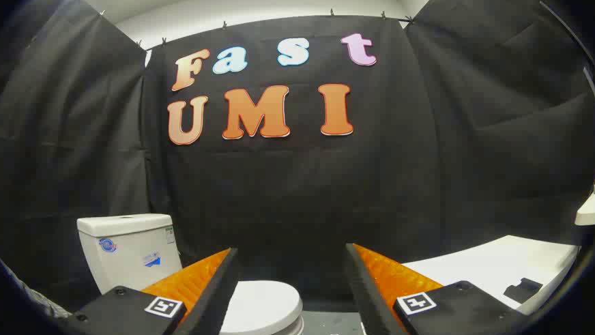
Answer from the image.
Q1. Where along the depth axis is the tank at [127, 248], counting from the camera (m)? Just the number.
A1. 0.50

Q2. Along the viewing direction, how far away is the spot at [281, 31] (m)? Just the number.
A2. 1.30

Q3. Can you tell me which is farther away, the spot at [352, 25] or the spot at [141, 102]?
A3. spot at [141, 102]

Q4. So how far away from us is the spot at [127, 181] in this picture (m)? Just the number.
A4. 1.28

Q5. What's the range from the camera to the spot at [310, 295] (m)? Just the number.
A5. 1.21

